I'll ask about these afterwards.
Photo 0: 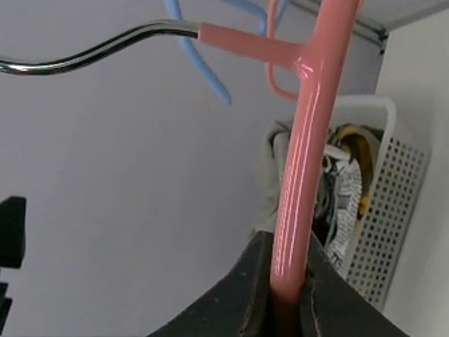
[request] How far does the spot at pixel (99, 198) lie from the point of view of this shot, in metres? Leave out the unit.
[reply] 0.83
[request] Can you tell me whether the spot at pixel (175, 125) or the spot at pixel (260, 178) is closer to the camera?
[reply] spot at pixel (260, 178)
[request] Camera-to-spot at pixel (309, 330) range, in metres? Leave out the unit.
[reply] 0.08
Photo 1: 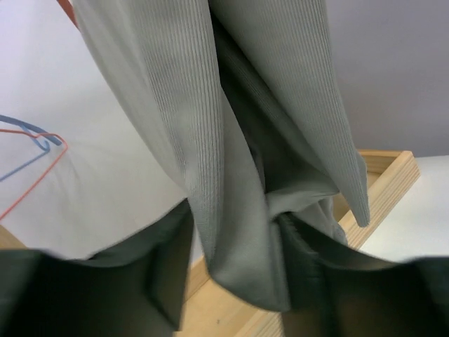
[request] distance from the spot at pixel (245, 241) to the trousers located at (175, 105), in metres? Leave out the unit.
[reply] 0.06
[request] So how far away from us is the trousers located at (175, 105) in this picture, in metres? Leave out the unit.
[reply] 0.09
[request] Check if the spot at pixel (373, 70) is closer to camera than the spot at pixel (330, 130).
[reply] nope
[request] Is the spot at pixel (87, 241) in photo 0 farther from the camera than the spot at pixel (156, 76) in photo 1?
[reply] yep
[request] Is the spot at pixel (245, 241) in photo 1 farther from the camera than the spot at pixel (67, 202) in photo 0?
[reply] nope
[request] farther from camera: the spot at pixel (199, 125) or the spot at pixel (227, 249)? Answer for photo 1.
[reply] spot at pixel (227, 249)
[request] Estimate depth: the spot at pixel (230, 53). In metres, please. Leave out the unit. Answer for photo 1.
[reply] 0.11
